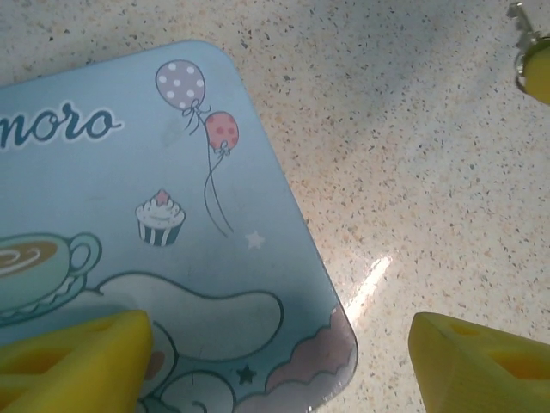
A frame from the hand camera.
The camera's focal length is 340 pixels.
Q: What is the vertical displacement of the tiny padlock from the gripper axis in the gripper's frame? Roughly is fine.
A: 6 cm up
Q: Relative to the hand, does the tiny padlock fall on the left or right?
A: right
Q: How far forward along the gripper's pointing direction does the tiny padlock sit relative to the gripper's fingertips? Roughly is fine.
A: 6 cm
